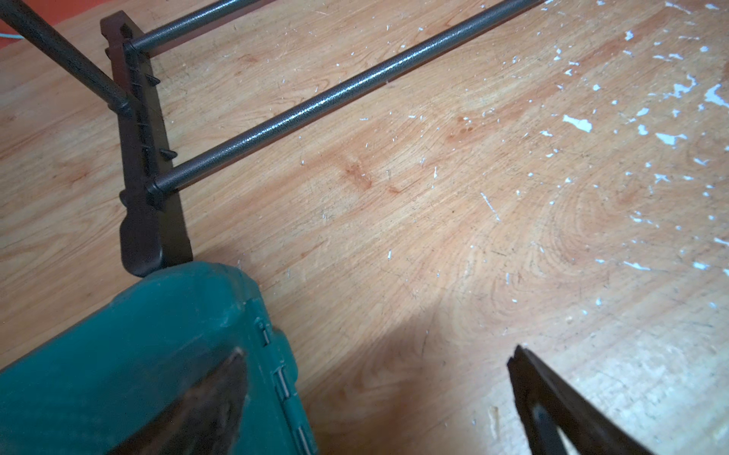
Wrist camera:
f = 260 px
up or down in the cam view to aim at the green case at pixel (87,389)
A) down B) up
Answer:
A) down
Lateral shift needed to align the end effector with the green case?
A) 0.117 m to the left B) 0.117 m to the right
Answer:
A) 0.117 m to the left
